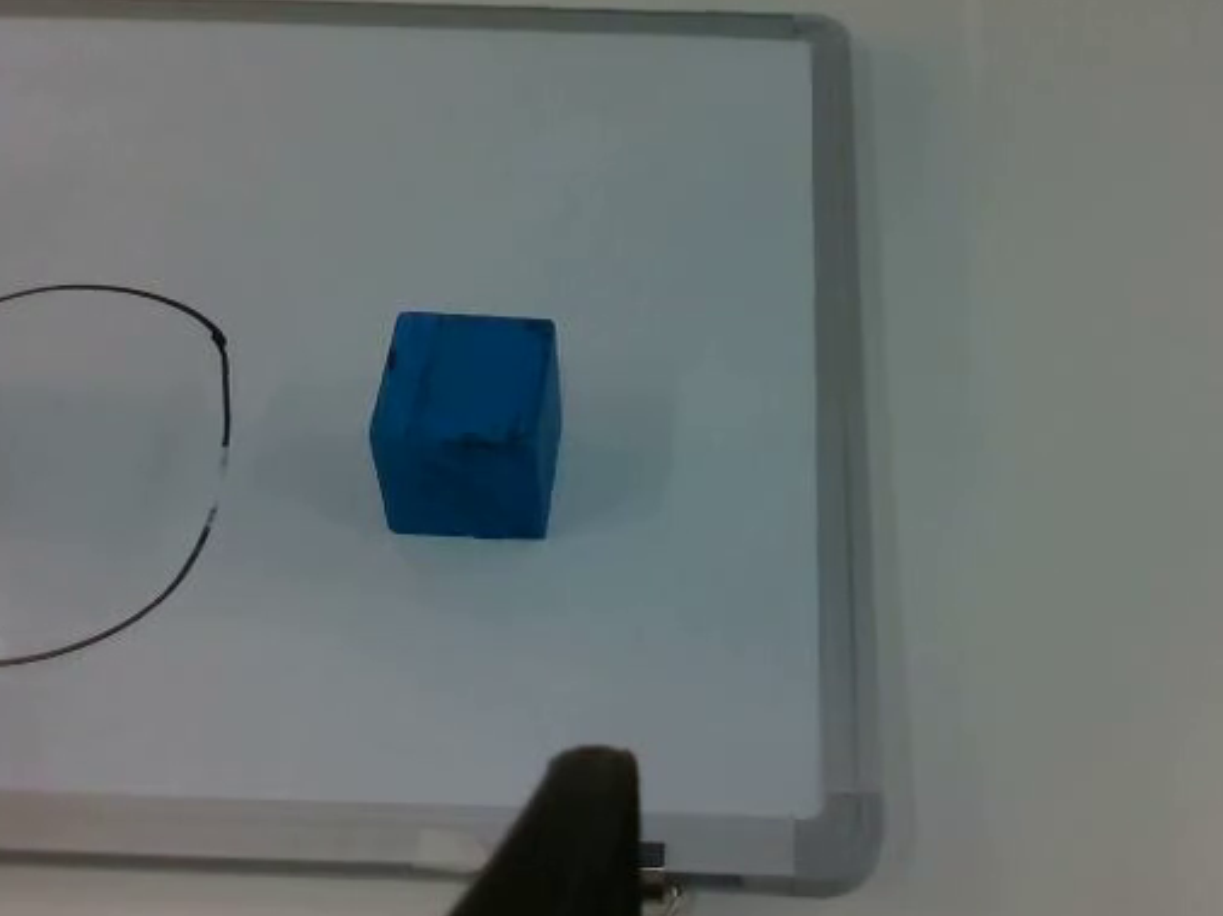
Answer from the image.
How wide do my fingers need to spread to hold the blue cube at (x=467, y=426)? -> Maybe 5.8 cm.
